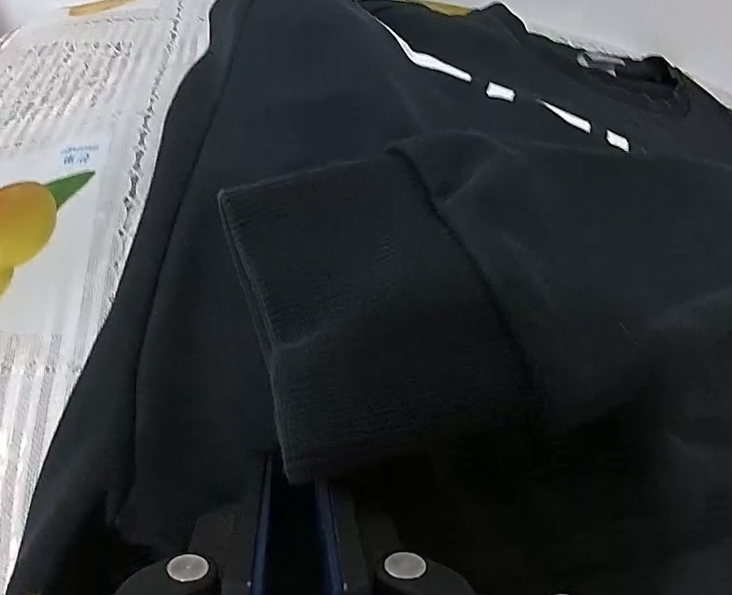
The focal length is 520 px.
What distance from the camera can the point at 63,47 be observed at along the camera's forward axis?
9.70 inches

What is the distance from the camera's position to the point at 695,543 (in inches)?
4.86

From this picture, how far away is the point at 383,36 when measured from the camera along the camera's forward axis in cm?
20.7

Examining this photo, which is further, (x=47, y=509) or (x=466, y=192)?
(x=466, y=192)

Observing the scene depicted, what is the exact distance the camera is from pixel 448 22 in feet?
0.955

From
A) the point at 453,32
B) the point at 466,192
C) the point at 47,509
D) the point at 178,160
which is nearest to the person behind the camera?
the point at 47,509

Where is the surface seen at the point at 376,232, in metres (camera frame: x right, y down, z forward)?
(0.003, -0.017, 0.139)

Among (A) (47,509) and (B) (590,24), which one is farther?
(B) (590,24)

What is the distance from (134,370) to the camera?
116 millimetres

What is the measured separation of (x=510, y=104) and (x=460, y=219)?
12.7 centimetres

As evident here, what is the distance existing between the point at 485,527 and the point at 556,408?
3.4 cm

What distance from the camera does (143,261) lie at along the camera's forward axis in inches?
5.54

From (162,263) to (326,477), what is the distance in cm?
7.8

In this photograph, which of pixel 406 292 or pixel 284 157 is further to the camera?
pixel 284 157

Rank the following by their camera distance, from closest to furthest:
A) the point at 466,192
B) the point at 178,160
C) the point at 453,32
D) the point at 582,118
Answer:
the point at 466,192 < the point at 178,160 < the point at 582,118 < the point at 453,32

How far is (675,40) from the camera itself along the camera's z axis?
400mm

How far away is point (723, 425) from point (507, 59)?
9.07 inches

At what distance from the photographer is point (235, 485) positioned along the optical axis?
0.350 ft

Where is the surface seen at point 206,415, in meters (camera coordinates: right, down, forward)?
(-0.037, 0.028, 0.115)

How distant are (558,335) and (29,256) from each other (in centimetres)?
16.9

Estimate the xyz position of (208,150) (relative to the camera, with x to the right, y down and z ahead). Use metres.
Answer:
(-0.053, -0.052, 0.169)

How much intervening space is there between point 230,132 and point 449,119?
8.8cm

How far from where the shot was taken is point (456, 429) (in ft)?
0.367
